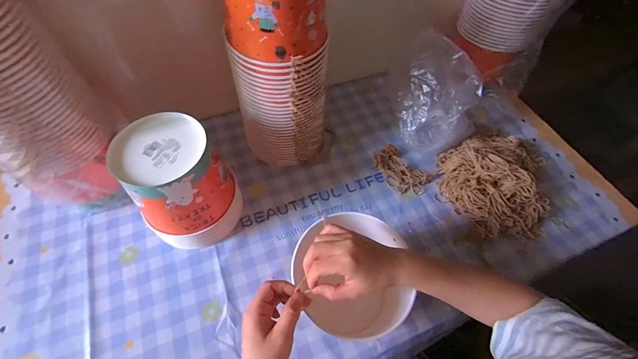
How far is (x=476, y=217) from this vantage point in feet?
1.88

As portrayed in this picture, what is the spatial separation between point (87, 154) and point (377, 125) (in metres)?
0.56

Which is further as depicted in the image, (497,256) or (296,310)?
(497,256)

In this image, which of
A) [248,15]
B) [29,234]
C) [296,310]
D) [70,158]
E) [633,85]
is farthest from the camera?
[633,85]

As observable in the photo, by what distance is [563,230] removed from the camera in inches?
23.82

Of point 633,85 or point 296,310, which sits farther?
point 633,85

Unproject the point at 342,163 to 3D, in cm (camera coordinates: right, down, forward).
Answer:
(5.1, -3.4, 65.0)

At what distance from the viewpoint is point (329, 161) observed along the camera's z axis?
25.53 inches

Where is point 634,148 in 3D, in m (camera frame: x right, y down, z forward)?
(0.810, -0.079, 0.765)

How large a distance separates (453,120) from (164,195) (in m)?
0.52

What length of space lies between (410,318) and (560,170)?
0.51 metres

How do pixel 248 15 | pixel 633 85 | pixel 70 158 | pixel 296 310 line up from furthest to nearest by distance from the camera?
pixel 633 85 → pixel 70 158 → pixel 248 15 → pixel 296 310

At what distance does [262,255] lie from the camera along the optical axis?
0.54 metres

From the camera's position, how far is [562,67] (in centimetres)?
76.9

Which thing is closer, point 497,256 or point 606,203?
point 497,256

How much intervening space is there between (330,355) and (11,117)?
0.53 meters

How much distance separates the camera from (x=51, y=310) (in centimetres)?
47.3

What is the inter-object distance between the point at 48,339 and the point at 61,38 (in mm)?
568

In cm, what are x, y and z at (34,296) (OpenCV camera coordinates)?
(-46.4, 19.0, 48.5)

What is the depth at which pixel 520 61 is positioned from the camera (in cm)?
68.9

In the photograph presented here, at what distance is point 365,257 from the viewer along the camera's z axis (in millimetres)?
335

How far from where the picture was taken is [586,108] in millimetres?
790

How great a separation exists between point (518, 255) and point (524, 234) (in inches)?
1.68
